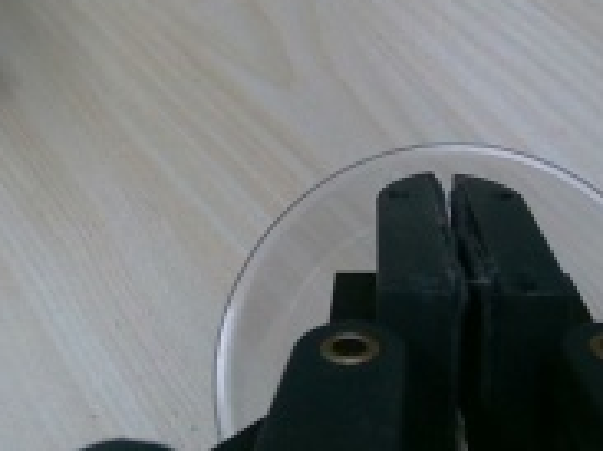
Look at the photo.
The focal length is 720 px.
[INFO] depth order pixel [466, 284] vs pixel [545, 120] - farther: pixel [545, 120]
[INFO] depth order pixel [525, 429] vs pixel [242, 284] - farther: pixel [242, 284]
[INFO] depth order pixel [456, 232] vs pixel [294, 176] - farther: pixel [294, 176]
[INFO] pixel [192, 271] range from camera (m): 0.218
[INFO] line length pixel [242, 284] to pixel [545, 120] (m): 0.106
[INFO] pixel [466, 284] ↔ pixel [294, 176] distance (m): 0.142
[INFO] direct distance pixel [456, 232]–pixel [192, 271] (m): 0.127
